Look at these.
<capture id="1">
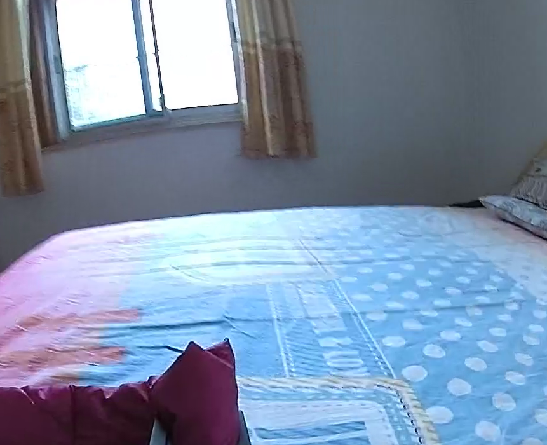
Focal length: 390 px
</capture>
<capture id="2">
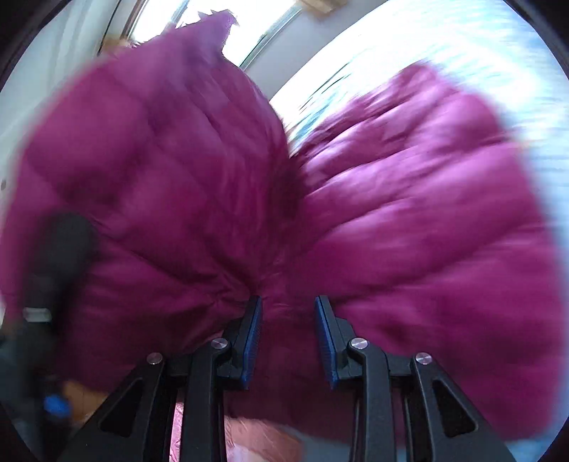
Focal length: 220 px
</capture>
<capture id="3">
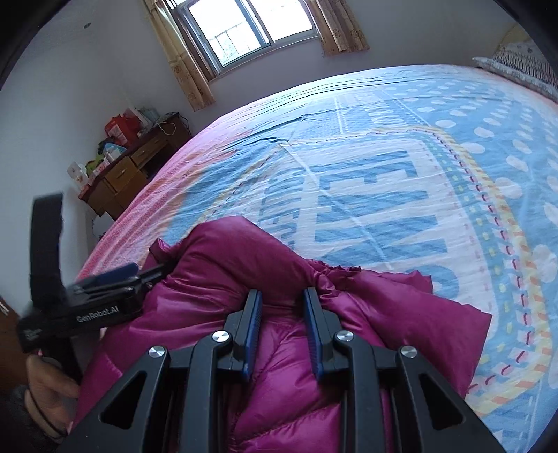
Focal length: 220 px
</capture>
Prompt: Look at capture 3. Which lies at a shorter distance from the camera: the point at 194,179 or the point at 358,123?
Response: The point at 358,123.

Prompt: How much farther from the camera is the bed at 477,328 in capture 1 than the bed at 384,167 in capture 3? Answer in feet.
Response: 1.0 feet.

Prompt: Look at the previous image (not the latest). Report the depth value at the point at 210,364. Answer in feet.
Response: 0.2 feet.

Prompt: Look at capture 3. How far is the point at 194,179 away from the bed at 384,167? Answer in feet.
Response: 1.0 feet.

